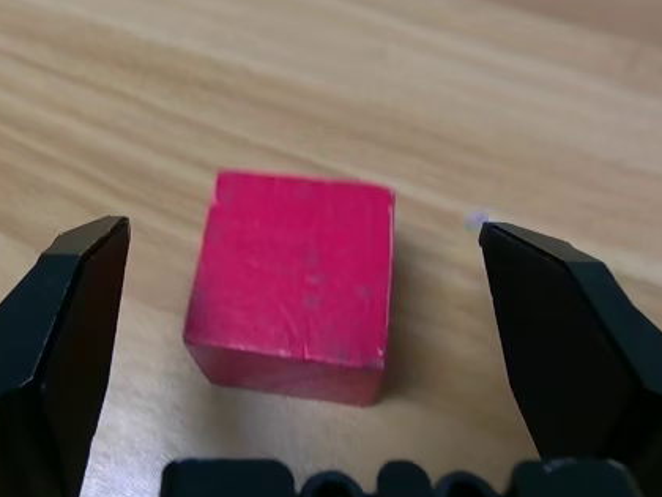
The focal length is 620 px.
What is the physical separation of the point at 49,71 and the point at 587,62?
178mm

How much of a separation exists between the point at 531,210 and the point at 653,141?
1.62 inches

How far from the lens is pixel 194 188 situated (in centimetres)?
18.5

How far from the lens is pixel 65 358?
0.283 ft

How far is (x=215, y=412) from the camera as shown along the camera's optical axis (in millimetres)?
157

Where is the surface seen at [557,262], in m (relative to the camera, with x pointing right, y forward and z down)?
(0.036, 0.106, 0.002)

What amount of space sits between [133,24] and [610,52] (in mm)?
159

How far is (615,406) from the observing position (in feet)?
0.293

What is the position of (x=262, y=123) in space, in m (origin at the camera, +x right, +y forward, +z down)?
(-0.022, 0.192, -0.039)

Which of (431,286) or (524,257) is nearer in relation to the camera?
(524,257)

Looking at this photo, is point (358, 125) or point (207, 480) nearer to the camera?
point (207, 480)

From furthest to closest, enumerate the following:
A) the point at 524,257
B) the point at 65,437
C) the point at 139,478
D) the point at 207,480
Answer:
1. the point at 139,478
2. the point at 524,257
3. the point at 65,437
4. the point at 207,480

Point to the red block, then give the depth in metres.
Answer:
[300,286], 0.132 metres

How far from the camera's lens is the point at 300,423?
6.14 inches

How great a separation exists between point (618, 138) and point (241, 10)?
12.8 cm

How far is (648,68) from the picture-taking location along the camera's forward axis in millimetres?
196

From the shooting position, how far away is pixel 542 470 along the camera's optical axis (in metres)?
0.067

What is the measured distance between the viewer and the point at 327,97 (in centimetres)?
19.6
